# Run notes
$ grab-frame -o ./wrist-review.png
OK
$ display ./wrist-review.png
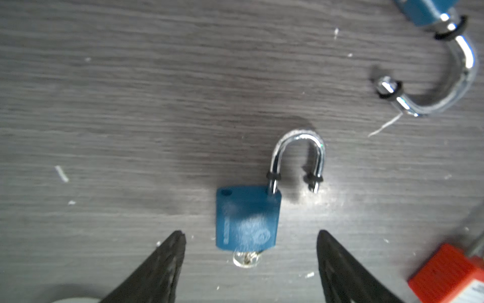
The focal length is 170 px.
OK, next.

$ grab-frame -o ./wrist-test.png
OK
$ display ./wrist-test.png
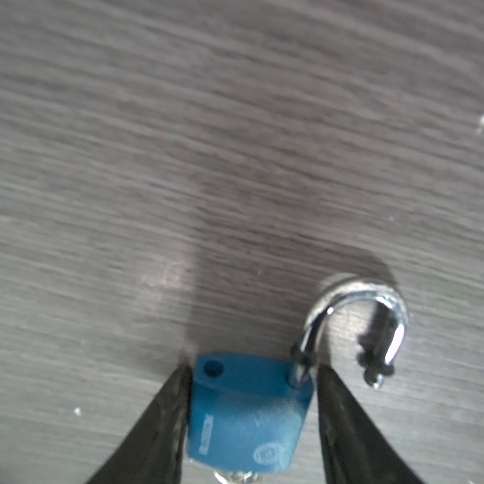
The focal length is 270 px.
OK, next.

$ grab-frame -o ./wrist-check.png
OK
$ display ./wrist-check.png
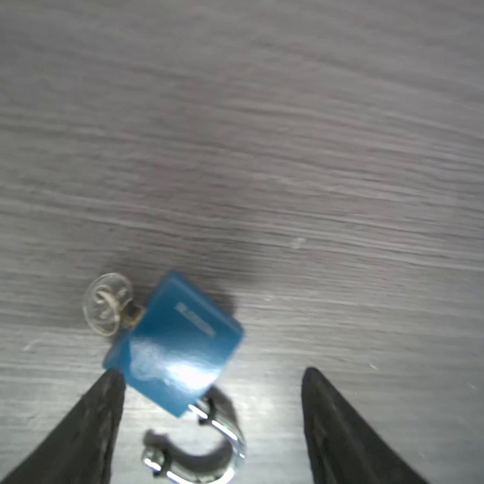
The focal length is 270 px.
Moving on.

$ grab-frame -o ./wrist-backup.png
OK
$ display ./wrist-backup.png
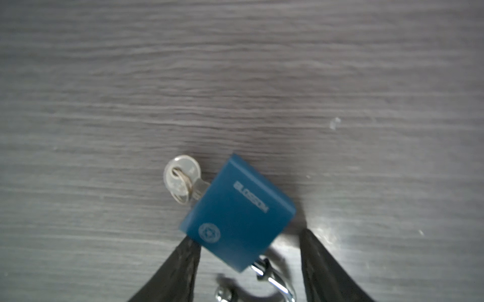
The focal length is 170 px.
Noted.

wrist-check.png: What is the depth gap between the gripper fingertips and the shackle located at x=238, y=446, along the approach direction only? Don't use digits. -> one centimetre
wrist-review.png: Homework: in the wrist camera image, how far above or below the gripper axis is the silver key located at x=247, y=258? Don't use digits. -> down four centimetres
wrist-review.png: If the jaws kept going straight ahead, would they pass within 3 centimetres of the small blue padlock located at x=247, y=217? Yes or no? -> yes
